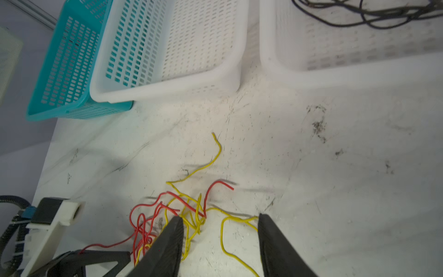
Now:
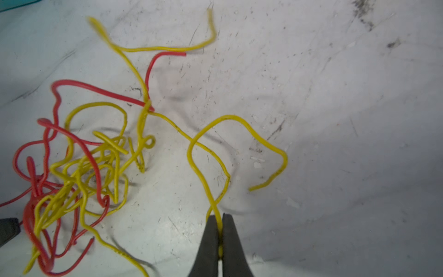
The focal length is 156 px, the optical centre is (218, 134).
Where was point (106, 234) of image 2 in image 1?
hidden
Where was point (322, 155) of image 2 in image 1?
[299, 223]
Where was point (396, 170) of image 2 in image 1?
[346, 238]
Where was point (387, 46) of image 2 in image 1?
[335, 153]
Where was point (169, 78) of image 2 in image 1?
[204, 164]
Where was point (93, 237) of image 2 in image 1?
hidden
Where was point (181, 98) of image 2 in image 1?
[212, 178]
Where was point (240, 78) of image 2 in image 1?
[247, 168]
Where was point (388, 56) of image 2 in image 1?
[336, 161]
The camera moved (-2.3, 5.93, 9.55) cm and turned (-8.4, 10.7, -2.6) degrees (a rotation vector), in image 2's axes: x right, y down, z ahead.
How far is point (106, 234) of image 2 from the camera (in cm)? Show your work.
Match in image 1: hidden, so can't triangulate
Estimated depth ≈ 14.9 cm
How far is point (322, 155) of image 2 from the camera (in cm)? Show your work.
Match in image 1: (299, 223)
Lens distortion: small, but non-square pixels can throw off triangulation
Estimated depth ≈ 11.6 cm
